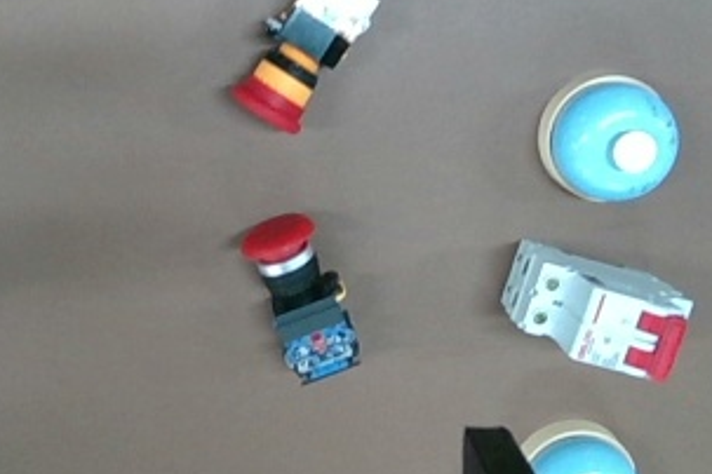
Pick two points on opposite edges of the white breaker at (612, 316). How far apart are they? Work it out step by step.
Real size ≈ 8.4 cm
Edge pixels: (507, 287), (685, 337)
Size in the image = sqrt((685 - 507)^2 + (337 - 287)^2) = 185 px
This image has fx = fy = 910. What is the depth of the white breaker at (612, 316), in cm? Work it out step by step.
Depth = focal length * real size / size in the image = 910 * 8.4 / 185 = 41.3 cm
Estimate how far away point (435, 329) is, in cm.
47.7
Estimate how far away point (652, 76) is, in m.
0.457
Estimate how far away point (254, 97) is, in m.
0.425
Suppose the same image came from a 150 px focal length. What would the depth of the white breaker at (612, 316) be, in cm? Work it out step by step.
Depth = focal length * real size / size in the image = 150 * 8.4 / 185 = 6.8 cm
